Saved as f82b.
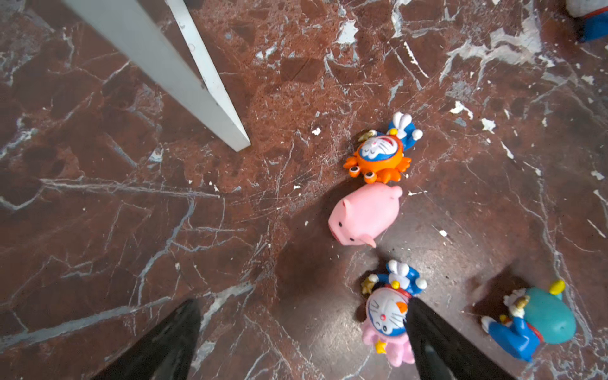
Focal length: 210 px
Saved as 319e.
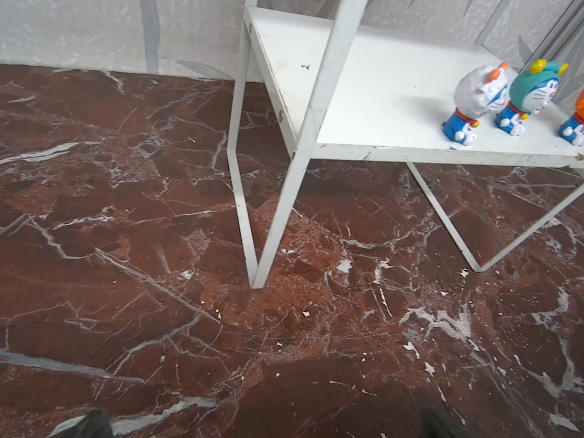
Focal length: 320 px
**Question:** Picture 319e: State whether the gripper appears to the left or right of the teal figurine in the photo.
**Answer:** left

